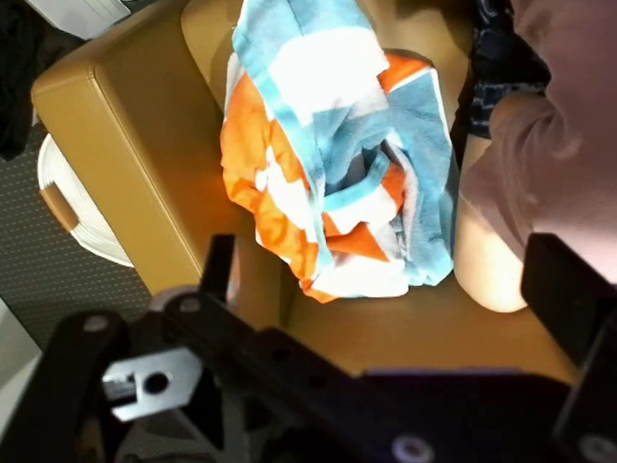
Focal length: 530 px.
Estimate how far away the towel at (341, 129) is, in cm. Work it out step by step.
Real span ≈ 32.2 cm
Edge pixels: (221, 139), (445, 122)
Span in the image = √((445 - 221)² + (139 - 122)²) = 225 px
Depth = focal length · real span / span in the image = 530 · 32.2 / 225 = 75.8 cm
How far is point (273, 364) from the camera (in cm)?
8.9
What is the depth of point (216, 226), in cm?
78.2
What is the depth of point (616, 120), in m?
0.311
